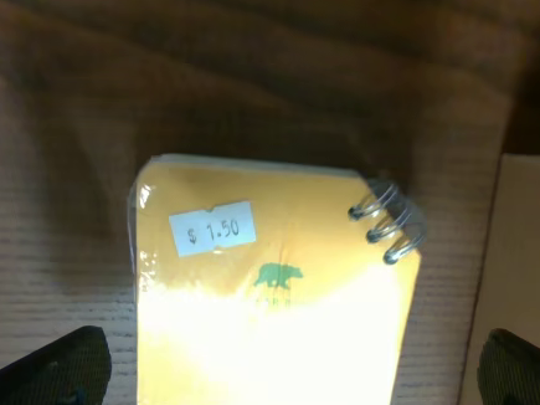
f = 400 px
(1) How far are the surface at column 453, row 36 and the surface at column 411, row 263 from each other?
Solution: 2.6 inches
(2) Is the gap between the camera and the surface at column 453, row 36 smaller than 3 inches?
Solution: no
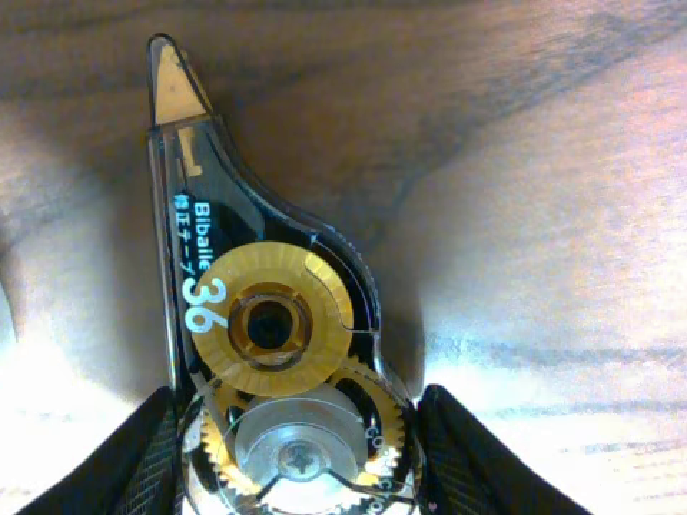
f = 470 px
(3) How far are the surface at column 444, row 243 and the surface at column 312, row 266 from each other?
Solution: 1.2 inches
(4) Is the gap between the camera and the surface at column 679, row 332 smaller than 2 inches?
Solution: no
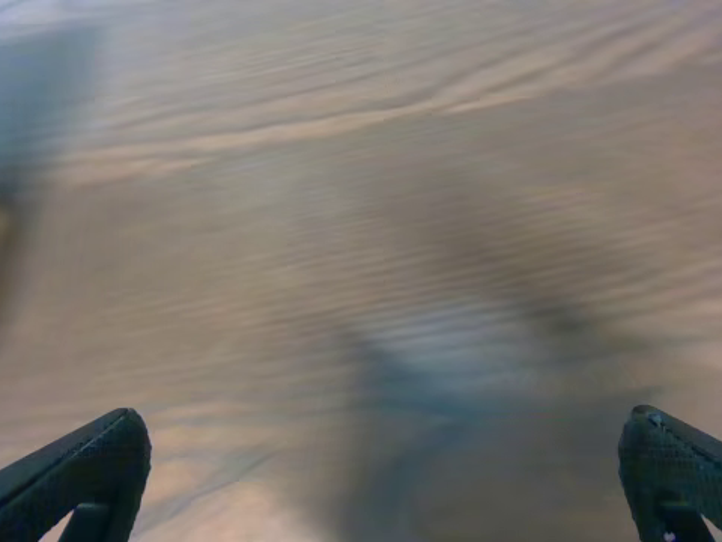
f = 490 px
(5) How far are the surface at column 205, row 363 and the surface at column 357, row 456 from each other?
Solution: 3.3 inches
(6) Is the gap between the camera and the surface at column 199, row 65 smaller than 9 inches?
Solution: no
